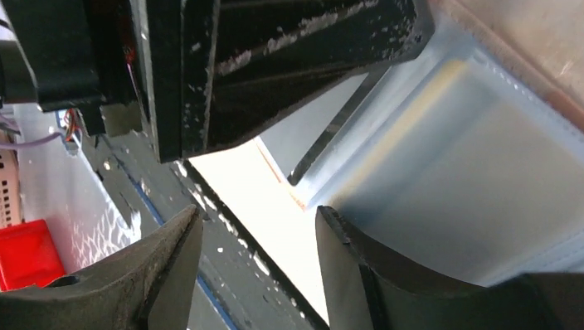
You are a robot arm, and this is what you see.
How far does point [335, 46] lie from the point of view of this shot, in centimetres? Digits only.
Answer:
8.9
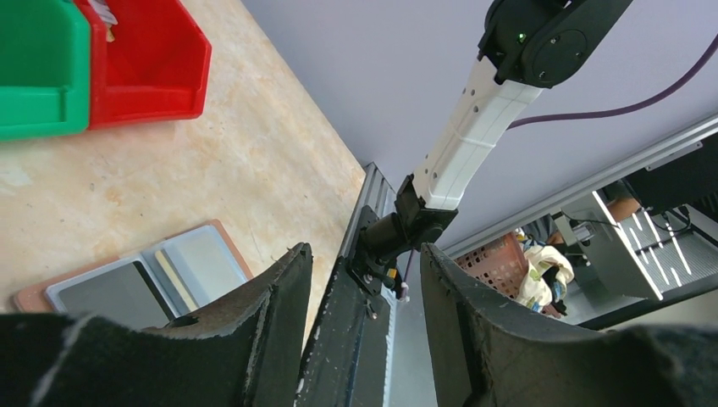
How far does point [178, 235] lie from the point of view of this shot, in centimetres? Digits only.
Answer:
29.3
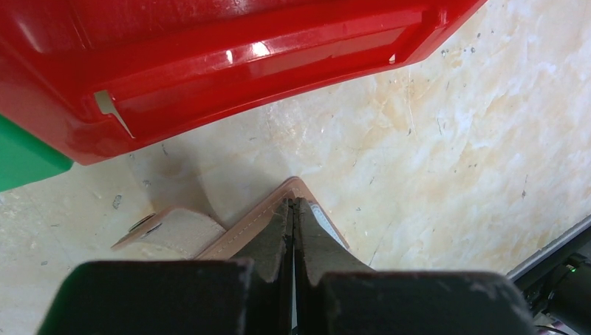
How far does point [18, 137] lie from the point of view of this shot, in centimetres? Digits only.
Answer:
6.3
